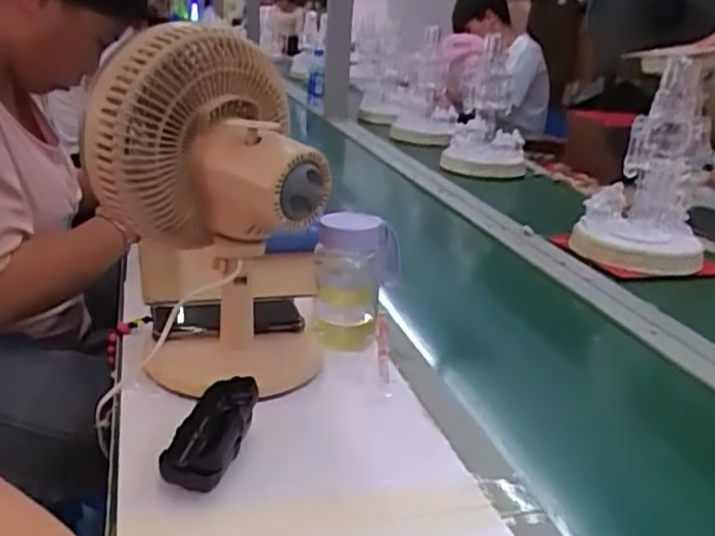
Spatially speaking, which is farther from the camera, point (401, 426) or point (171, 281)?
point (171, 281)

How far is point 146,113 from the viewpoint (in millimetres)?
650

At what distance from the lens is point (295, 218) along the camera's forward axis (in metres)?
0.636

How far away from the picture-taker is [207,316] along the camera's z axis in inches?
30.14

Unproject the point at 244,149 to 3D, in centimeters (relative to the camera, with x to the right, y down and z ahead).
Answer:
(-10.2, -10.7, 62.9)

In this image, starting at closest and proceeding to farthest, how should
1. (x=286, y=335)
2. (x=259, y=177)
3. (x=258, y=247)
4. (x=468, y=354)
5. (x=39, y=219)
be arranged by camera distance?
(x=259, y=177), (x=258, y=247), (x=286, y=335), (x=39, y=219), (x=468, y=354)

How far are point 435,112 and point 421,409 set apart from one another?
160.0 centimetres

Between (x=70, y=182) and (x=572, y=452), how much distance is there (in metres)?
1.041

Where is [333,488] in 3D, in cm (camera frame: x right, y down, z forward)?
(-2.1, 19.4, 61.6)

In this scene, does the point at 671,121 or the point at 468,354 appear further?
the point at 468,354

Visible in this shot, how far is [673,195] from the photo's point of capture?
123.2 cm

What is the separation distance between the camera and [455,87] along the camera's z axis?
2334mm

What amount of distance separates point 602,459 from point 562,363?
198 millimetres

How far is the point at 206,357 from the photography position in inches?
28.08

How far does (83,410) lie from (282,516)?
0.352 metres

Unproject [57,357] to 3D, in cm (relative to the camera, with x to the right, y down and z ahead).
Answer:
(-38.0, 11.3, 87.6)

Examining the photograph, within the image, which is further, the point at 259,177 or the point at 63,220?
the point at 63,220

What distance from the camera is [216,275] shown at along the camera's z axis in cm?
73.1

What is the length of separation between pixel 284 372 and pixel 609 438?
0.831m

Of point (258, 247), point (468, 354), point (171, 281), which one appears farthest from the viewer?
point (468, 354)

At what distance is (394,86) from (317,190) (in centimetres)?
214.7

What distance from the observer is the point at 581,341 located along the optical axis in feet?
4.214

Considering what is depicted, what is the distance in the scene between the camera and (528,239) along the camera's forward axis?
1.302 meters
